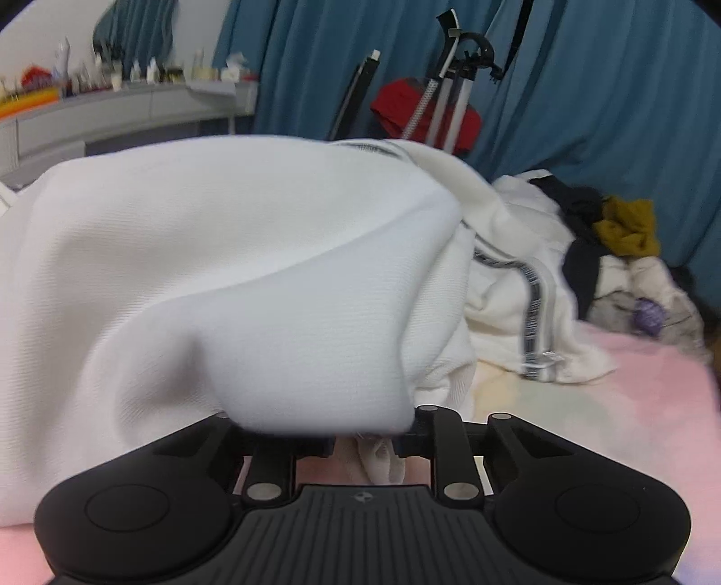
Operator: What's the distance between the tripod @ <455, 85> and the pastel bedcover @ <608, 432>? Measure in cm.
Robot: 107.9cm or so.
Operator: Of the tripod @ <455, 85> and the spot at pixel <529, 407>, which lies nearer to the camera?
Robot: Closer: the spot at pixel <529, 407>
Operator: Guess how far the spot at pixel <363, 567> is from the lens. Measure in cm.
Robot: The spot at pixel <363, 567> sits about 4.4cm away.
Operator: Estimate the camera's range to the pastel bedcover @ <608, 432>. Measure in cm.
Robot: I'd say 21.3cm.
